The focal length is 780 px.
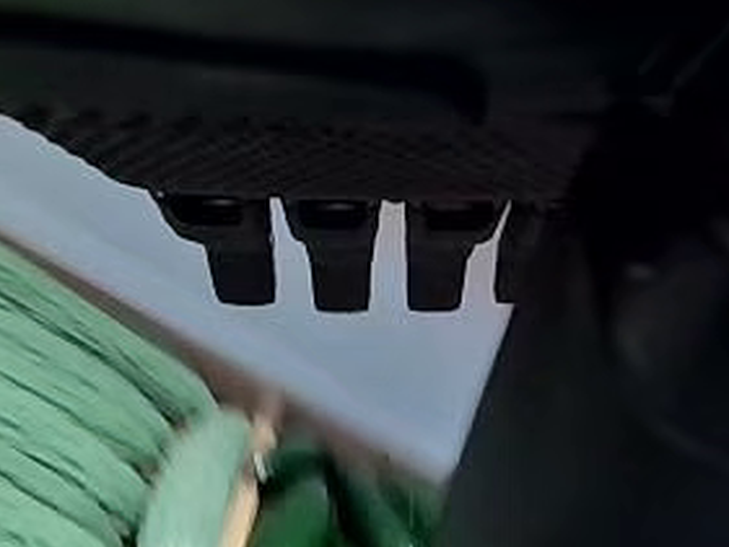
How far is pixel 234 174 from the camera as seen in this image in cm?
8.5

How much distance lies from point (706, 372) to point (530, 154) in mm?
26

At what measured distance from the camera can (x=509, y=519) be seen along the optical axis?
0.059 metres

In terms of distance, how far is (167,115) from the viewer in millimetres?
66

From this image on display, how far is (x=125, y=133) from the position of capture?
0.075 meters

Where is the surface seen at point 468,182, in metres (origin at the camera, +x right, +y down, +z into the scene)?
(0.010, -0.009, 0.079)

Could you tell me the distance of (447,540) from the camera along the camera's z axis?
0.066m

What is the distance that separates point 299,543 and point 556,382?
1.361 ft

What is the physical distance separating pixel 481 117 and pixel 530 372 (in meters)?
0.019

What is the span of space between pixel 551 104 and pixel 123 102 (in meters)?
0.032

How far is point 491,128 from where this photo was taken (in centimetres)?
6.2

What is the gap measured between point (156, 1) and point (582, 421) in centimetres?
3.9

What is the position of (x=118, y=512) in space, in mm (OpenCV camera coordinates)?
(-131, 127, 413)

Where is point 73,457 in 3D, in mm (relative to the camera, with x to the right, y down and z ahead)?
(-158, 101, 429)

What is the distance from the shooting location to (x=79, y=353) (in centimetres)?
53.0

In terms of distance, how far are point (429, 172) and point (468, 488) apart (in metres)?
0.030

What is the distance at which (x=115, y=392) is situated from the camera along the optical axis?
0.516 metres

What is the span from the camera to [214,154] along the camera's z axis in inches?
3.11
